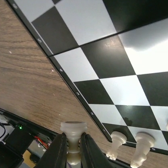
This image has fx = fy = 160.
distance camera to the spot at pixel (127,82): 119 millimeters
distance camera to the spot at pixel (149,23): 84 millimeters
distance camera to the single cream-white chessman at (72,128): 86 millimeters
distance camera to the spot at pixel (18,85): 265 millimeters
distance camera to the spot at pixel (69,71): 144 millimeters
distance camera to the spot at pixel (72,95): 203 millimeters
